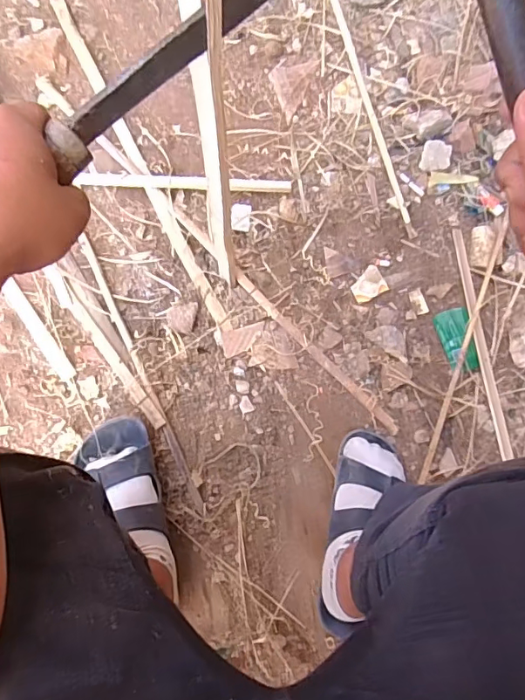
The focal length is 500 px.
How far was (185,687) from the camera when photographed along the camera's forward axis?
0.344 m

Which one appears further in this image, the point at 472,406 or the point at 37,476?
the point at 472,406

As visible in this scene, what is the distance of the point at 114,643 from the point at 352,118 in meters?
0.856

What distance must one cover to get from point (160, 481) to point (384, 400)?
35.0 cm

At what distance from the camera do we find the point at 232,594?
679 mm

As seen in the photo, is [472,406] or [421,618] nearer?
[421,618]

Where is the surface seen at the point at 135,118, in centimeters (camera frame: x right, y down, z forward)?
(-22.1, -40.3, 87.0)

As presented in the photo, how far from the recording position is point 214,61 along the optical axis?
92.1 centimetres

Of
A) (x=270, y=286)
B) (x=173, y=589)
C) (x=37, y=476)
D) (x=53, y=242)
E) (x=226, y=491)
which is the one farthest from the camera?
(x=270, y=286)

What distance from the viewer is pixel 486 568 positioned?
321 mm

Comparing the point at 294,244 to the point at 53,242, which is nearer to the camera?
the point at 53,242

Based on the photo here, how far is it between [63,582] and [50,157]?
0.253 m

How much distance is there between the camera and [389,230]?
0.838 meters

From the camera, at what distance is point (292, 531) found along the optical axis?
71.4 centimetres

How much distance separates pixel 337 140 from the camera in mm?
871

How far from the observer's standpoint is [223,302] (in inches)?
30.38

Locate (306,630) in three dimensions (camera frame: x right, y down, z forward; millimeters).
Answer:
(61, 387, 689)

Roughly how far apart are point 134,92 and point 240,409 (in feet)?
1.603

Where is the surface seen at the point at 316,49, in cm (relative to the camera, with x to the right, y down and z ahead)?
(9.9, -55.7, 92.6)

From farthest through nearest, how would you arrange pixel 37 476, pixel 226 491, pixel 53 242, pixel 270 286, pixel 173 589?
1. pixel 270 286
2. pixel 226 491
3. pixel 173 589
4. pixel 37 476
5. pixel 53 242

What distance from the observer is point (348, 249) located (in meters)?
0.817

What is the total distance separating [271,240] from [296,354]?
0.659ft

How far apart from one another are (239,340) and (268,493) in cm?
22.7
